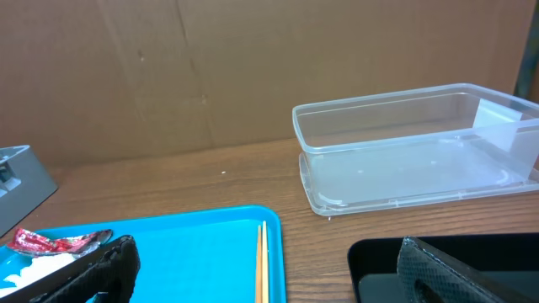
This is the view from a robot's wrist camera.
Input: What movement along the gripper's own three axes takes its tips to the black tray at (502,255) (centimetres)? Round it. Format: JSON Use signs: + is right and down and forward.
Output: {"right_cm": 22, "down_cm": 13, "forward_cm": 12}
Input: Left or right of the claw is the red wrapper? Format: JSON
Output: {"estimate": "left"}
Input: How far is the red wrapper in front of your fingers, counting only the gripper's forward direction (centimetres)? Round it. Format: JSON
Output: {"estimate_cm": 21}
